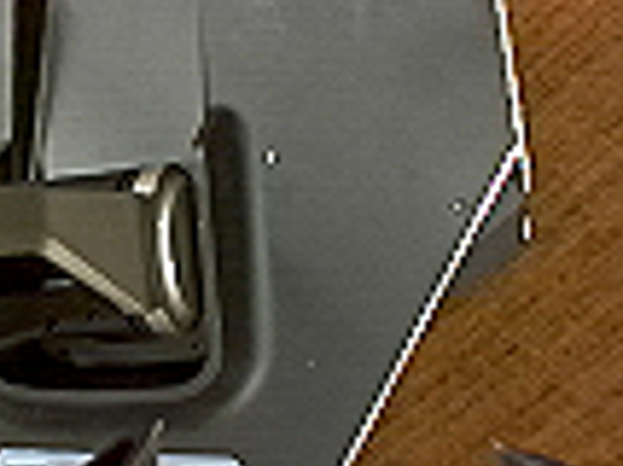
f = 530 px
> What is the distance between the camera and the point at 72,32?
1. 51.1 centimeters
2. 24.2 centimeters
1
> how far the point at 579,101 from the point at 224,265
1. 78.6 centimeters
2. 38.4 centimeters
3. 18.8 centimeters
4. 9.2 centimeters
2
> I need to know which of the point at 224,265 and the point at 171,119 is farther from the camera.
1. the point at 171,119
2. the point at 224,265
1
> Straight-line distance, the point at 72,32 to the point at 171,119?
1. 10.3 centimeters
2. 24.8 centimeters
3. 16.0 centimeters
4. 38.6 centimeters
3
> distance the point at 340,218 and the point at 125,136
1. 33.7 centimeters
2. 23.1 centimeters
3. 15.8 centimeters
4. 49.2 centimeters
2
